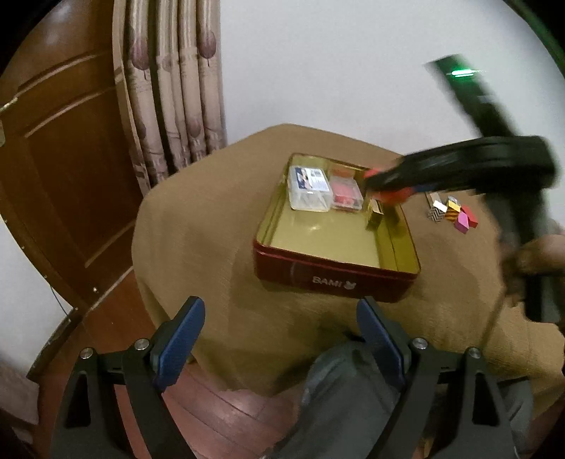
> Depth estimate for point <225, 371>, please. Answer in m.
0.407 metres
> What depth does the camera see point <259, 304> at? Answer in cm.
25.8 centimetres
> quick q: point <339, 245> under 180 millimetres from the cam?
No
